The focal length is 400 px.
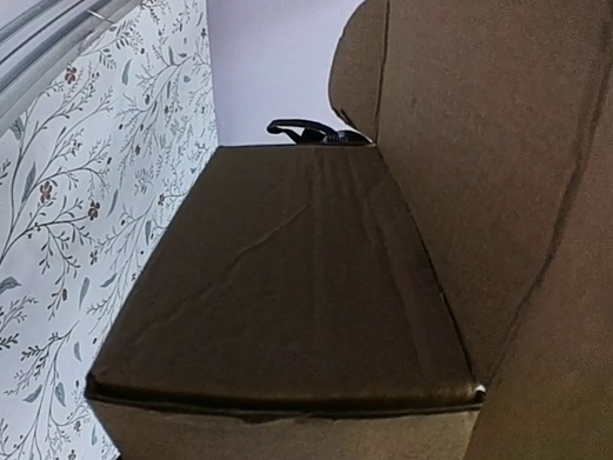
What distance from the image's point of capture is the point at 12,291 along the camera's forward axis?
22.9 centimetres

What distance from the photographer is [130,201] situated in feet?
1.339

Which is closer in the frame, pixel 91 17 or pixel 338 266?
pixel 338 266

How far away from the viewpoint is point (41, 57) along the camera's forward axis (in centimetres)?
21.8

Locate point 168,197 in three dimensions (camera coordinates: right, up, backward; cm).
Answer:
(-18.6, 4.5, -52.0)

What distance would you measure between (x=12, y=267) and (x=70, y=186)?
8.8 centimetres

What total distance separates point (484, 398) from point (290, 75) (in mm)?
652

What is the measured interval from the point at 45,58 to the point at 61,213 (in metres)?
0.125

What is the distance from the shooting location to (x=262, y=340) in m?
0.057

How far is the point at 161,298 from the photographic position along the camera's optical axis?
0.063m

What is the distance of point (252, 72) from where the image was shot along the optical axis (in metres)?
0.632

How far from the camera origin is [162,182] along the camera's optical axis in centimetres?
49.1

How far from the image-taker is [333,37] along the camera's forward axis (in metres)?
0.578

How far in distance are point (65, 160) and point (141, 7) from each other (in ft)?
0.591

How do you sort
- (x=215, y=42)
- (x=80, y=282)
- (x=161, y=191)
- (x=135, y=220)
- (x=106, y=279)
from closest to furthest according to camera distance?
(x=80, y=282)
(x=106, y=279)
(x=135, y=220)
(x=161, y=191)
(x=215, y=42)

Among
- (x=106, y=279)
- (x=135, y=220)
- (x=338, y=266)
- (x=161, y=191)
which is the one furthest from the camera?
(x=161, y=191)

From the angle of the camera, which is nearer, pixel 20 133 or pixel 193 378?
pixel 193 378

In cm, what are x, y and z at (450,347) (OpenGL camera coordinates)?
(2.2, -1.7, -5.6)

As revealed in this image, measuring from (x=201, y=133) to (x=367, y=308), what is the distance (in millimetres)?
603

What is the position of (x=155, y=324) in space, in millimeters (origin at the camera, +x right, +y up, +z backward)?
(-23, -15, -58)

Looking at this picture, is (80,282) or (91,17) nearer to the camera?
(91,17)

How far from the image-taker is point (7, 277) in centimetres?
22.3

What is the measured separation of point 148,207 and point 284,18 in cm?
35.1
